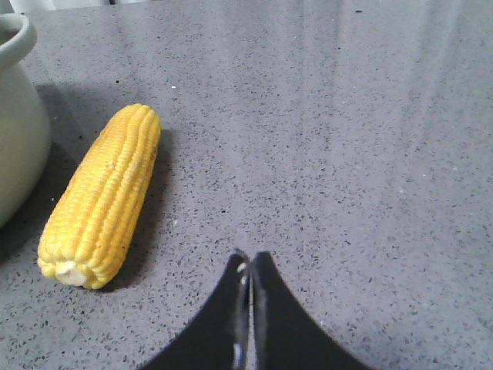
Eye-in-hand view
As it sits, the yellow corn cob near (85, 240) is 4.6 centimeters tall.
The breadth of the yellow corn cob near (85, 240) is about 4.7 centimeters.
